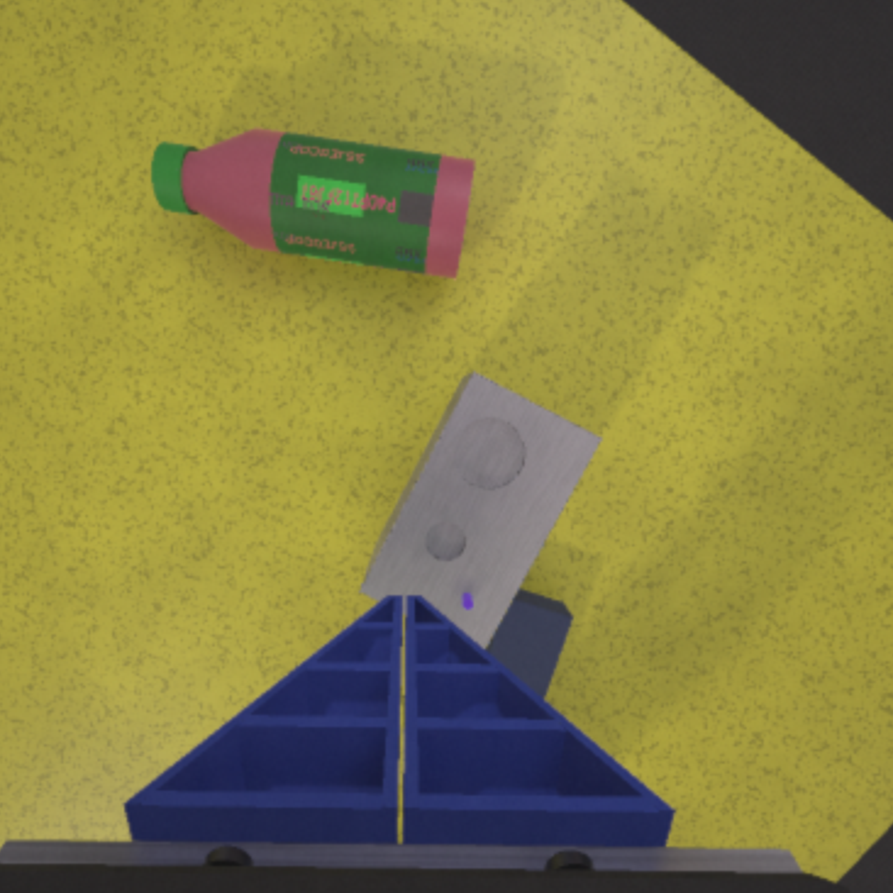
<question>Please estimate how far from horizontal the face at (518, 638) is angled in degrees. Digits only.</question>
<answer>0</answer>
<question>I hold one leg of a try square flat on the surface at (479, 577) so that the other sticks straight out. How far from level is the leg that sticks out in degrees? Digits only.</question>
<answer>90</answer>
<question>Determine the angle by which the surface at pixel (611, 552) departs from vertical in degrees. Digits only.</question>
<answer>90</answer>
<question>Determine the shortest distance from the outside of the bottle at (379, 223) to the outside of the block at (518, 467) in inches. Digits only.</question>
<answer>1.8</answer>
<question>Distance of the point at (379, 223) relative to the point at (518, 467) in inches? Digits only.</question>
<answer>4.7</answer>
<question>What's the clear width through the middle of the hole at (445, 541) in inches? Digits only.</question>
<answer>0.6</answer>
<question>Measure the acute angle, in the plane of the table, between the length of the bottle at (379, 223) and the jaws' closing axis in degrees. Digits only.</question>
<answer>8</answer>
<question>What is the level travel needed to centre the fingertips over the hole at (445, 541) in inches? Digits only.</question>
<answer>0.8</answer>
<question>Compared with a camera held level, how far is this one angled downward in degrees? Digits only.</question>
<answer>84</answer>
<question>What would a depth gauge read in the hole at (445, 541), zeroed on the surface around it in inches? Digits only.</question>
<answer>0.2</answer>
